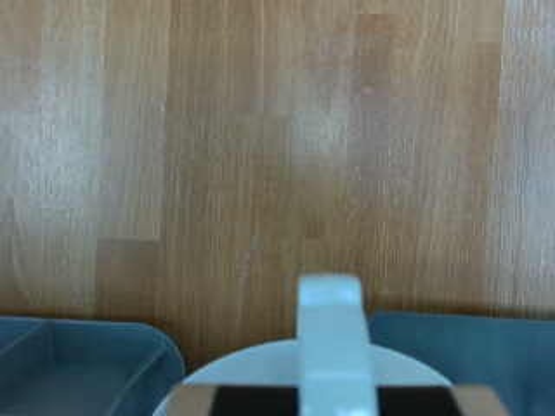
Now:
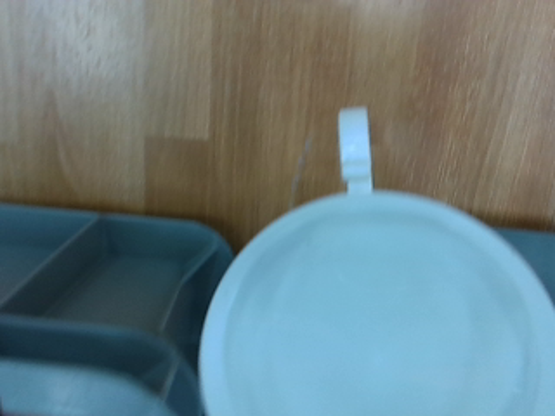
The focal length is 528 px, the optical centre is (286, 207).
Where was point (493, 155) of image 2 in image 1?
[425, 244]
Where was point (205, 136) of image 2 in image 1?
[156, 236]
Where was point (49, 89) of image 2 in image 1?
[8, 198]
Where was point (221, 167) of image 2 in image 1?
[171, 266]
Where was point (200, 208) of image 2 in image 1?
[150, 309]
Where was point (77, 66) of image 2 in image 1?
[36, 177]
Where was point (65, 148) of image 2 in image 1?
[18, 254]
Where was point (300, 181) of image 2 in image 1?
[249, 276]
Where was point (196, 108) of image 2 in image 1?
[148, 210]
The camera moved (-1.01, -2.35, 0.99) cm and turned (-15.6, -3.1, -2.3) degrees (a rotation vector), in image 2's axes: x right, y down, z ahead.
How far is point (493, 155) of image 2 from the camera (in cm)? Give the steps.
Match in image 1: (425, 244)
Lens distortion: small
Without the rotation = (425, 244) rotated by (15.6, 3.1, 2.3) degrees = (460, 105)
Disparity in y = 105 - 155 = -50 px
Pixels from centre = 105 - 207 = -102 px
Depth = (focal length * move down - pixels from centre * move ahead) / disparity = (528 * (-2.35) - (-102) * 0.99) / (-50) = (-1240.8 - (-100.98)) / (-50) = -1139.82 / (-50) = 22.8 cm
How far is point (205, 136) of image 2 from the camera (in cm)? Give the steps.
Match in image 1: (156, 236)
Lens distortion: small
Without the rotation = (156, 236) rotated by (15.6, 3.1, 2.3) degrees = (185, 86)
Disparity in y = 86 - 136 = -50 px
Pixels from centre = 86 - 207 = -121 px
Depth = (focal length * move down - pixels from centre * move ahead) / disparity = (528 * (-2.35) - (-121) * 0.99) / (-50) = (-1240.8 - (-119.79)) / (-50) = -1121.01 / (-50) = 22.4 cm
